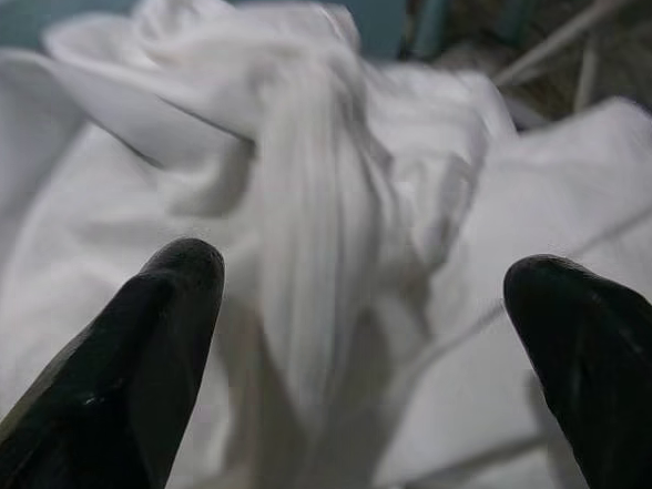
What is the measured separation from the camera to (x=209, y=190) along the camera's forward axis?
0.438 ft

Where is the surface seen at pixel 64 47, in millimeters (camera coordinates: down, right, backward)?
(-76, -101, -175)

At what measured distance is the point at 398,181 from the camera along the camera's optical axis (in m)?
0.153

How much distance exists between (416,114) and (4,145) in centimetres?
14.2

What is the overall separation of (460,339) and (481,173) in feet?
0.219

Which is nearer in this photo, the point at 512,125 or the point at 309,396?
the point at 309,396

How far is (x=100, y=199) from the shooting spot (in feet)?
0.452

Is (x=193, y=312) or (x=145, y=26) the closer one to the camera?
(x=193, y=312)

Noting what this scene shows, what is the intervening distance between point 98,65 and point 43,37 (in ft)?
0.223

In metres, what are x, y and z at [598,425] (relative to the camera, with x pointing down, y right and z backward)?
(0.029, 0.044, -0.070)

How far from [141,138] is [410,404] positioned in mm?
118

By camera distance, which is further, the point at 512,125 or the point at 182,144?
the point at 512,125

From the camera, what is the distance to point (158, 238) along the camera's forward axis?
5.06 inches

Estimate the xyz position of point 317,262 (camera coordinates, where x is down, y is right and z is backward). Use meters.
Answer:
(0.004, -0.002, -0.104)

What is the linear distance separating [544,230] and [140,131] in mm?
140

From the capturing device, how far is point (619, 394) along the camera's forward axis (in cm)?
6.6

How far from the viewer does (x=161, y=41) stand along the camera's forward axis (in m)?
0.180

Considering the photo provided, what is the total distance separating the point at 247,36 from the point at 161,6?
0.062 metres

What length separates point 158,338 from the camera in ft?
0.224

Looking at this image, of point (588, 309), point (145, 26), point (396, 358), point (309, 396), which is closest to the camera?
point (588, 309)

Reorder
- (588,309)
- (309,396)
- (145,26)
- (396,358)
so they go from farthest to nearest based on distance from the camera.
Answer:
(145,26)
(396,358)
(309,396)
(588,309)

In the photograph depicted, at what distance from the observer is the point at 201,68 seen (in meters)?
0.156

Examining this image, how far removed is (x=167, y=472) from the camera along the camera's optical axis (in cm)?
7.3
